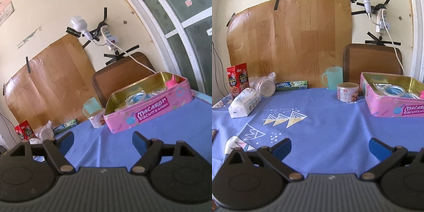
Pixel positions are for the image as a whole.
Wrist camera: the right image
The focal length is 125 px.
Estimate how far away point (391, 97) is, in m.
0.322
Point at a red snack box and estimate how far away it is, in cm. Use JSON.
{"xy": [238, 79], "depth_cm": 45.1}
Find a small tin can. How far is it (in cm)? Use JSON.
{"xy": [347, 94], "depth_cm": 44.0}
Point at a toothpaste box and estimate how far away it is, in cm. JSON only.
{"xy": [291, 84], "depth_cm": 60.1}
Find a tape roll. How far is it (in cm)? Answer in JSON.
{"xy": [394, 91], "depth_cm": 45.6}
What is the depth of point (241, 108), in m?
0.351
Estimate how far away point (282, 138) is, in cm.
28.0
